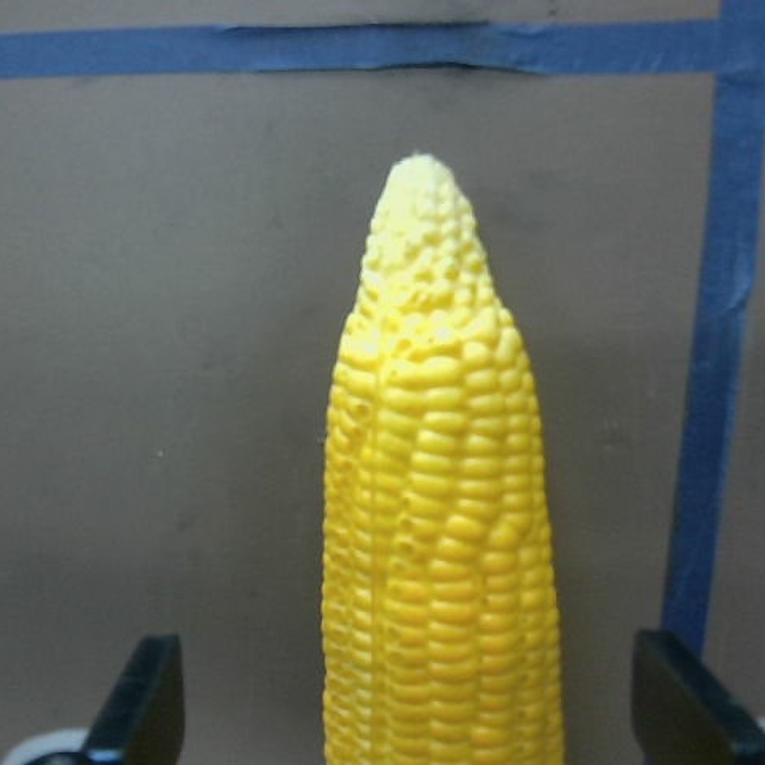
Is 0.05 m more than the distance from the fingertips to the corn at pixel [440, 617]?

Yes.

